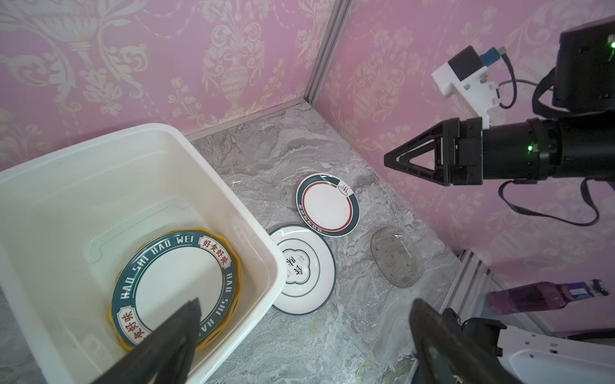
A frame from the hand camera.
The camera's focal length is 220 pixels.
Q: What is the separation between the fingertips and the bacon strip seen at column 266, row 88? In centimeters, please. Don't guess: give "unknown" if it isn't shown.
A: unknown
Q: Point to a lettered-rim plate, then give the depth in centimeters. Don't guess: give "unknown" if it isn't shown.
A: column 173, row 269, 37.8 centimeters
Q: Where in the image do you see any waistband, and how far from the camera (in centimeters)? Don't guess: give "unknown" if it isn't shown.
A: unknown
